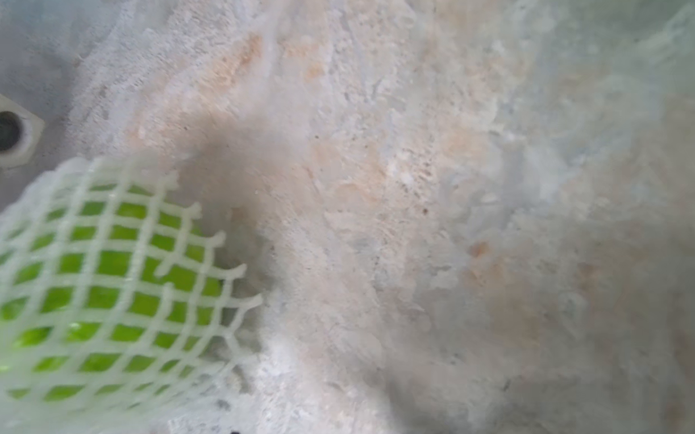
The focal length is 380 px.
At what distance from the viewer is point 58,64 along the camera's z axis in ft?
0.78

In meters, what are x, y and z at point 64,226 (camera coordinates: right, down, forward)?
(-0.083, 0.003, 0.110)

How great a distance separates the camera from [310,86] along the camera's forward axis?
145 mm

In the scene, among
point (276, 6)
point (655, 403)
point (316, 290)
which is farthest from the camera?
point (276, 6)

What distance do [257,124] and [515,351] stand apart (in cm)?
12.0

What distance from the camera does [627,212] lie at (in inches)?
3.78

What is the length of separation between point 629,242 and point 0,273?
6.54 inches

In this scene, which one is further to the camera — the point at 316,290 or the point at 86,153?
the point at 86,153

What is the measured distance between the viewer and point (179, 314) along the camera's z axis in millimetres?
121

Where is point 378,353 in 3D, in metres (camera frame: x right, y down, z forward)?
(0.010, 0.042, 0.123)

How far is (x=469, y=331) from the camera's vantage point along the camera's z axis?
11.0cm

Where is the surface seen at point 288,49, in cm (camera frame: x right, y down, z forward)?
(-2.4, -6.1, 15.2)

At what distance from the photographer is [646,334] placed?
0.09 meters

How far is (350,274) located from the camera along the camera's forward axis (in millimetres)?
130

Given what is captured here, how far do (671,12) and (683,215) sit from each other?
0.05 metres

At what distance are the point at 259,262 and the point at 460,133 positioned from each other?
0.282 ft

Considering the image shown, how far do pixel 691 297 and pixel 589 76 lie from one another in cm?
5.6

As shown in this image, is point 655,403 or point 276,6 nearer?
point 655,403

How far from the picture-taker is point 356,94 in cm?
13.6

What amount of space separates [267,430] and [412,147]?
10.9 centimetres

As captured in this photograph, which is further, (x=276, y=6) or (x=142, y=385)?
(x=276, y=6)

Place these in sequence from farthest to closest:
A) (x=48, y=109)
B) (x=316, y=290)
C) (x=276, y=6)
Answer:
(x=48, y=109) > (x=276, y=6) > (x=316, y=290)

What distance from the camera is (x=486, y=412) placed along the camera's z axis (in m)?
0.11
